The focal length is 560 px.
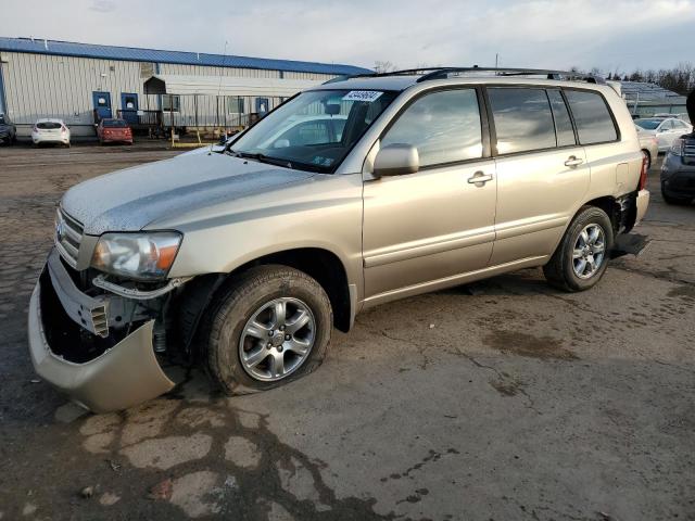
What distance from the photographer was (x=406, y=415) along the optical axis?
3.09 meters

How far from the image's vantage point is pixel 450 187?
381 centimetres

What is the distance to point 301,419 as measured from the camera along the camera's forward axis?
9.97ft

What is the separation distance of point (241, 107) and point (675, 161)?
31.5 m

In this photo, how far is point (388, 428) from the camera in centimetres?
297

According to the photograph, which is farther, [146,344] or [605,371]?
[605,371]

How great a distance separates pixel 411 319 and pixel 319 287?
4.27ft

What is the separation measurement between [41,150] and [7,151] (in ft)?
4.81

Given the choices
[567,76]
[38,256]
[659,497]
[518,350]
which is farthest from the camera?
[38,256]

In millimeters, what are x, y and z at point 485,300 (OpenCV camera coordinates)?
(1213, 347, 4910)

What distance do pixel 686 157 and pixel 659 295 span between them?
5.65 m

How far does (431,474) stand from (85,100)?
37710mm

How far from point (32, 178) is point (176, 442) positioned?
12.9 metres

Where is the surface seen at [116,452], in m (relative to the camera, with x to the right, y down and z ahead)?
(-1.13, 0.94, 2.75)

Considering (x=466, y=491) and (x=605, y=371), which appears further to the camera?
(x=605, y=371)

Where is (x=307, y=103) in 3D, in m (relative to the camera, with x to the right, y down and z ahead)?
(-0.32, -1.25, 4.47)

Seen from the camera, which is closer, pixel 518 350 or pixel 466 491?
pixel 466 491

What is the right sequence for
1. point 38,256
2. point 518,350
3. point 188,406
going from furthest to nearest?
point 38,256 > point 518,350 > point 188,406

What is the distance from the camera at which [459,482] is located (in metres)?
2.55

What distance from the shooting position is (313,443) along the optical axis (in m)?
2.83

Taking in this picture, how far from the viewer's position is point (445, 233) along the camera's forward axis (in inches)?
152

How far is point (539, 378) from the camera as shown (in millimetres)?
3533

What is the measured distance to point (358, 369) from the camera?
3.63 m
